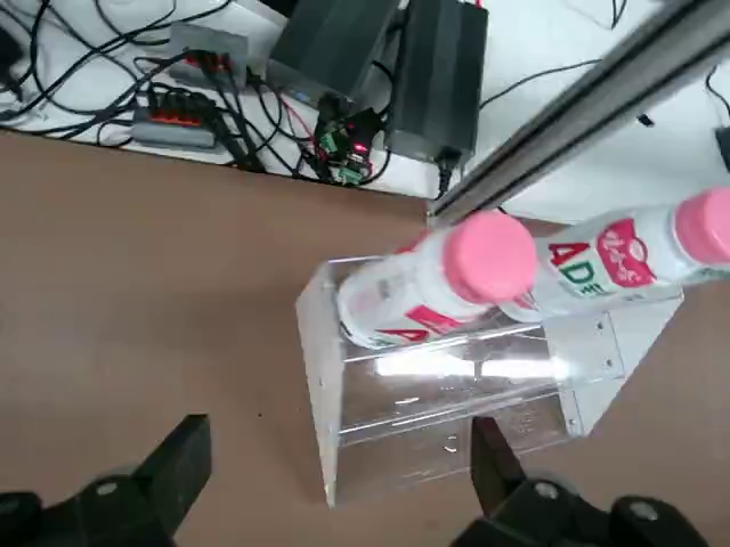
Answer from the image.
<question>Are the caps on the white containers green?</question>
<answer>No, the caps are pink.</answer>
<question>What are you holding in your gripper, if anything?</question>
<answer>I'm not holding anything.</answer>
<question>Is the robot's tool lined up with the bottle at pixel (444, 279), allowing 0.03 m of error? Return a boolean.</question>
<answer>false</answer>
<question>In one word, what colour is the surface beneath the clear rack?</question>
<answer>Brown</answer>
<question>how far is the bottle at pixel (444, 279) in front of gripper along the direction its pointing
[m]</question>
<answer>approx. 0.082 m</answer>
